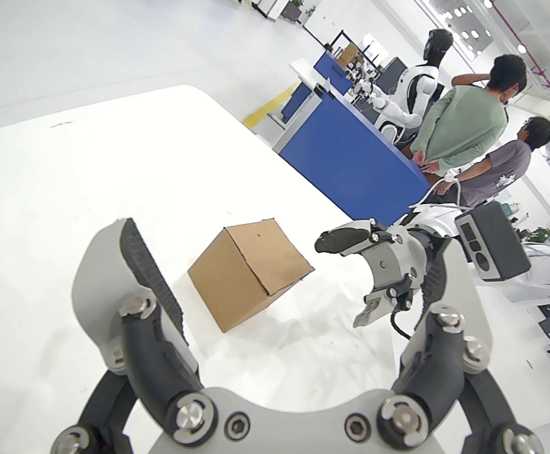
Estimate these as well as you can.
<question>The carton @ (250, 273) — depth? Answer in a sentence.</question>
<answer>The distance from the camera to the carton @ (250, 273) is 27 centimeters.</answer>
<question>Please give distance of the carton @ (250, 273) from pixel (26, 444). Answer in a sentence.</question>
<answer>Pixel (26, 444) lies at a distance from the carton @ (250, 273) of about 19 centimeters.</answer>
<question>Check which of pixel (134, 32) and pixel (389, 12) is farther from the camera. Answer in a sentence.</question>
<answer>Depth comparison of pixel (134, 32) and pixel (389, 12): the farther is pixel (389, 12).</answer>
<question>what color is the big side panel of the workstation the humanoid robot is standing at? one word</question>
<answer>Blue</answer>
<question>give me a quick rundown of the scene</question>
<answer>A gripper is reaching over a white table with a closed cardboard box on it, and a second robot gripper is just to the right of the box. Behind the table, a black and white humanoid robot stands at a workstation with people next to it. It looks like a bright indoor lab or workshop.</answer>
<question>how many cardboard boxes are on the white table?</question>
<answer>Just one</answer>
